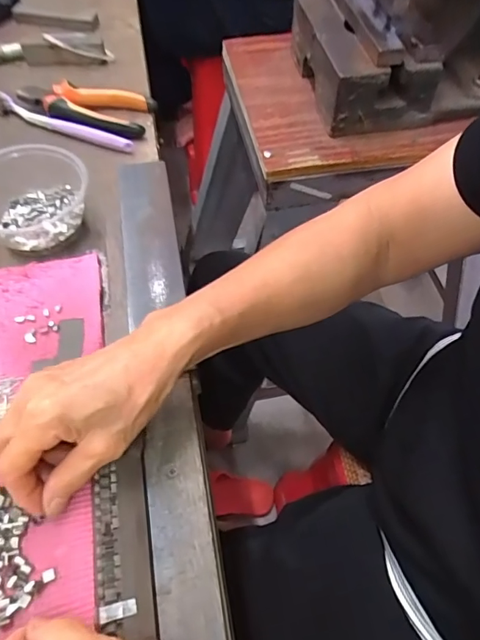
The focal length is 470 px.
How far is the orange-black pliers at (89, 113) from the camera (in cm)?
52.2
